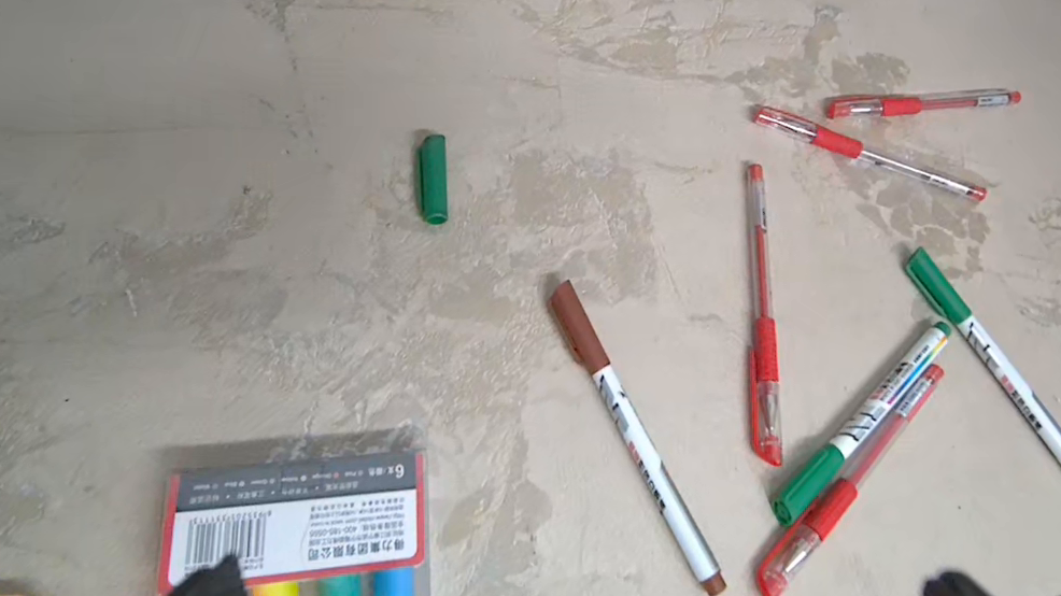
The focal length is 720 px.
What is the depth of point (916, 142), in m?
0.444
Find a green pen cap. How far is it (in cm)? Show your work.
Position in the image: (438, 143)
Opposite edges: (429, 135), (434, 224)
Apparent span = √((434 - 429)² + (224 - 135)²) = 89 px
True span ≈ 4.2 cm
Depth = focal length · true span / apparent span = 720 · 4.2 / 89 = 34.0 cm
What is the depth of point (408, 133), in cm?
36.6
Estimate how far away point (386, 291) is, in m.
0.330
